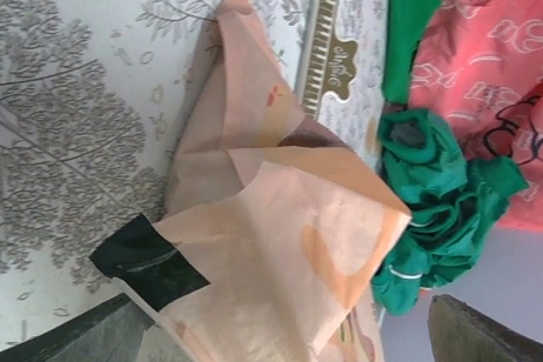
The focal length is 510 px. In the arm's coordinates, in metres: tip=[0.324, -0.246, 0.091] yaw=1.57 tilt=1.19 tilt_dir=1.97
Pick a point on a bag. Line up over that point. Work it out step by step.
Bag: pixel (275, 259)
Spot straight below the gripper: (239, 291)
Offset right in the picture ≈ 0.017 m
Offset up in the picture ≈ 0.003 m
Picture right, in the arm's axes = (cos(yaw), sin(yaw)) = (cos(1.57), sin(1.57)) = (0.001, 1.000)
Picture up, in the arm's axes = (-sin(yaw), cos(yaw)) = (-1.000, 0.001)
Move = offset right × picture right + offset up × picture up = 0.017 × (0.001, 1.000) + 0.003 × (-1.000, 0.001) = (-0.003, 0.017) m
New position = tip + move = (0.324, -0.246) + (-0.003, 0.017) = (0.321, -0.229) m
Length of the move = √((-0.003)² + 0.017²) = 0.017 m
Lined up before the move (within 0.02 m)? 0.017 < 0.02, so yes
